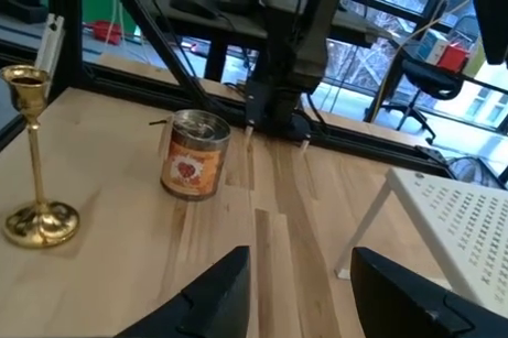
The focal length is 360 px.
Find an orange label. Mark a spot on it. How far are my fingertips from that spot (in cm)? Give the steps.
Where the fingertips would meet: at (308, 258), depth: about 10.9 cm
Orange label: at (190, 170), depth: about 43.0 cm
Ahead = object depth - fingertip depth = 43.0 - 10.9 = 32.1 cm
Right of the fingertips: about -11.1 cm
Down from the fingertips: about -5.2 cm
Total distance = sqrt(ahead^2 + right^2 + down^2) = sqrt(32.1^2 + (-11.1)^2 + (-5.2)^2) = 34.4 cm
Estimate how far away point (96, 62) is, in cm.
66.6
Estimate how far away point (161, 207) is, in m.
0.433
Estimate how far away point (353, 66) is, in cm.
333.3
